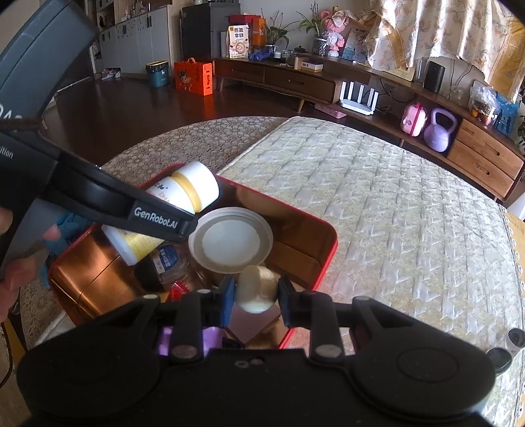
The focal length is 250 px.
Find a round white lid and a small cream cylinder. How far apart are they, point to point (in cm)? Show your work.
Round white lid: at (230, 242), depth: about 21.8 cm
Small cream cylinder: at (258, 288), depth: about 12.6 cm
Gap in the image plane: about 3.0 cm
Depth gap = 21.8 - 12.6 = 9.2 cm
Distance = sqrt(gap in the image plane^2 + depth gap^2) = sqrt(3.0^2 + 9.2^2) = 9.7 cm
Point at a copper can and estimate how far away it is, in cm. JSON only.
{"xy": [88, 282], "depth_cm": 19.3}
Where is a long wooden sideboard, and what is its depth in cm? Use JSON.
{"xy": [295, 79], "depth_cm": 148.7}
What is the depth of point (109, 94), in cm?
232.3
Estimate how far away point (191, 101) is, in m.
1.867
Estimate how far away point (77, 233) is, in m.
0.219
